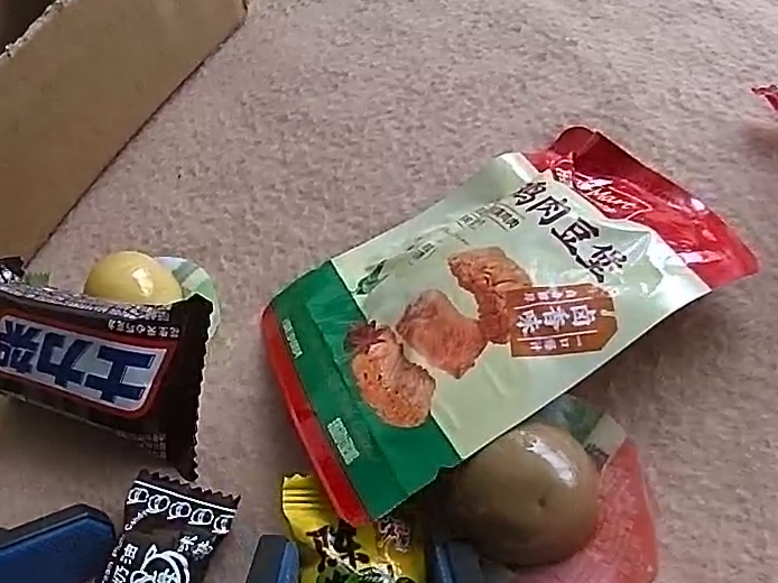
Is the brown ball sweet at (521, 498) at a smaller or larger distance from the camera than the yellow candy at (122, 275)? Say closer or farther.
closer

Would a robot that picked up the brown ball sweet and carried it to the cardboard box at (66, 37) need to move it farther from the camera or closer to the camera?
farther

Someone wants to drag the brown ball sweet to the yellow candy. Do they drag it right or left in the picture?
left

If someone slid the yellow candy over to the brown ball sweet, would it travel up or down in the frame?
down

